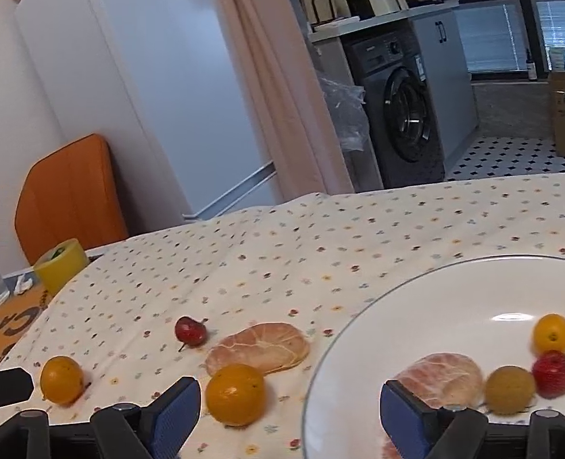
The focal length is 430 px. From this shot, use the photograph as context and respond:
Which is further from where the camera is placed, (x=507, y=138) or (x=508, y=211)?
(x=507, y=138)

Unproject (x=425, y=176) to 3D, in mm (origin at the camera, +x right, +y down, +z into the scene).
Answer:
(670, -263, 1941)

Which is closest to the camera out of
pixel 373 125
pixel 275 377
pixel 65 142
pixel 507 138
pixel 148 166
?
pixel 275 377

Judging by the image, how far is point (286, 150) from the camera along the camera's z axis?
4.134 feet

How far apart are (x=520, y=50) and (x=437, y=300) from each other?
2.633 m

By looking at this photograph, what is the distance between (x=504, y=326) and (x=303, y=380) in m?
0.132

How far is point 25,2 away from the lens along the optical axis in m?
1.015

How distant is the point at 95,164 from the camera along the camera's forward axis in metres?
1.070

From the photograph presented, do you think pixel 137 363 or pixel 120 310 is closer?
pixel 137 363

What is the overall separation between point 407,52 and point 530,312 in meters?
1.834

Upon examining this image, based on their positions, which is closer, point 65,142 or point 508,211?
point 508,211

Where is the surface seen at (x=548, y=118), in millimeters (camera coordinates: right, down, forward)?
(1558, -709, 2143)

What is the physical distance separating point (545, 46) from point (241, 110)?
6.656 ft

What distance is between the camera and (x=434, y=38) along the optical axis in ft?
6.627

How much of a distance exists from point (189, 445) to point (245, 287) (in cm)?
17.4

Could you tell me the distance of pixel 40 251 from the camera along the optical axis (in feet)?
3.929

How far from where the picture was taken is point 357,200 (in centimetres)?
47.7

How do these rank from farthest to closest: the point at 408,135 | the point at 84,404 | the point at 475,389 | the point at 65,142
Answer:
the point at 408,135
the point at 65,142
the point at 84,404
the point at 475,389

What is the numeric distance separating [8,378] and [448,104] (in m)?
2.333

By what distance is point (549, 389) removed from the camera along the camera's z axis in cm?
17.6

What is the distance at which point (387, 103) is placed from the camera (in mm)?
1667

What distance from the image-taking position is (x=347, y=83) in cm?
152.3

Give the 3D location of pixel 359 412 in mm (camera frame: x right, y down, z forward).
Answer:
(40, 94, 204)
